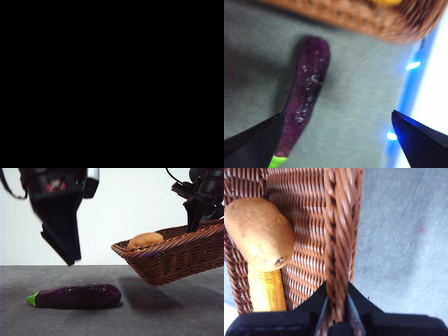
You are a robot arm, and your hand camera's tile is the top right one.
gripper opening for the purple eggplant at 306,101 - 0.029 m
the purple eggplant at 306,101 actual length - 0.143 m
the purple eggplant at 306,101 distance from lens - 0.176 m
